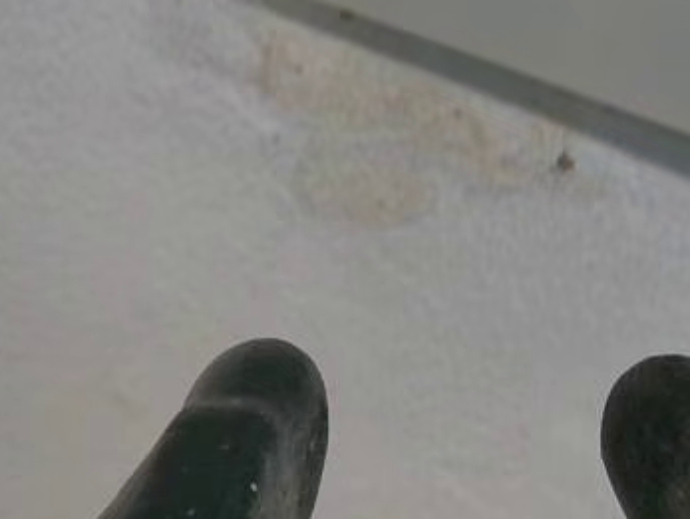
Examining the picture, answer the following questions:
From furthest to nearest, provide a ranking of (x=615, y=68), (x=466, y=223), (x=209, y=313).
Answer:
(x=209, y=313)
(x=466, y=223)
(x=615, y=68)

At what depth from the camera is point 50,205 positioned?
9.44 inches

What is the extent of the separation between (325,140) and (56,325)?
0.358 feet

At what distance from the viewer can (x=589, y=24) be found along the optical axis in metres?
0.190

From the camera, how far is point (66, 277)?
0.251 meters

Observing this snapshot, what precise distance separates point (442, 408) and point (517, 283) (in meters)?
0.051

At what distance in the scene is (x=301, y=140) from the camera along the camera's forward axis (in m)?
0.218

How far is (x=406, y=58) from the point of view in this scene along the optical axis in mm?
203

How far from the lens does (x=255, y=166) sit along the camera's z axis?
0.734ft

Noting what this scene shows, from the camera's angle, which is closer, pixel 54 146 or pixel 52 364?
pixel 54 146

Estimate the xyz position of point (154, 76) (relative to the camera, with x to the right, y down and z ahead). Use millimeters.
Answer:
(-48, -47, 215)

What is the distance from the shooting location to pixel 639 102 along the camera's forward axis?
0.196m

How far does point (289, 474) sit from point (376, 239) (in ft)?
0.502

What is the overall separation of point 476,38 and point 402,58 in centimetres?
1.9

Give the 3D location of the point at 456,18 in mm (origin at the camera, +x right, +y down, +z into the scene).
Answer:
(27, -57, 195)

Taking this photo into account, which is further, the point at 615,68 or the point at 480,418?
the point at 480,418

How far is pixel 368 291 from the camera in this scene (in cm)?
23.7

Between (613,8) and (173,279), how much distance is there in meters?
0.142

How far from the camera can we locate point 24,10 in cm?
21.2

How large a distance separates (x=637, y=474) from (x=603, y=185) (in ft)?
0.425

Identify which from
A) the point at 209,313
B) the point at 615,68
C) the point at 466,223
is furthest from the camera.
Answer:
the point at 209,313

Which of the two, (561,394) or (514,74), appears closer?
(514,74)

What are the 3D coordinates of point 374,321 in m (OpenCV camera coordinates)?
(0.009, 0.018, 0.242)
